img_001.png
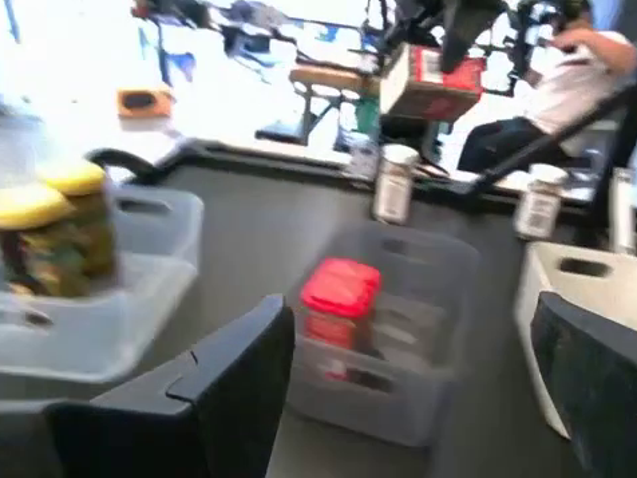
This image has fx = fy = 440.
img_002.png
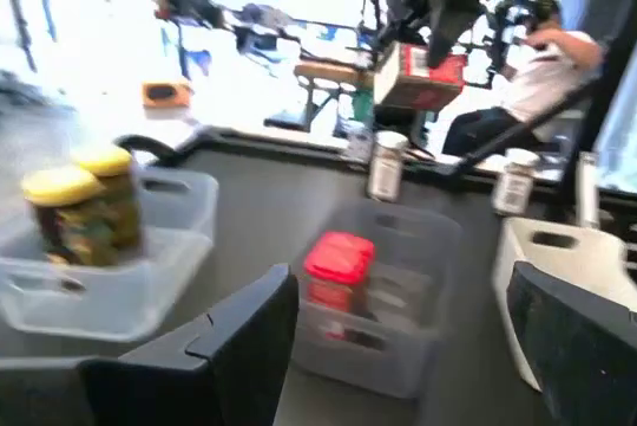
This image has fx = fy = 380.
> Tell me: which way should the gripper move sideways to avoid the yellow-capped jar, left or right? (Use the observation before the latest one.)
right
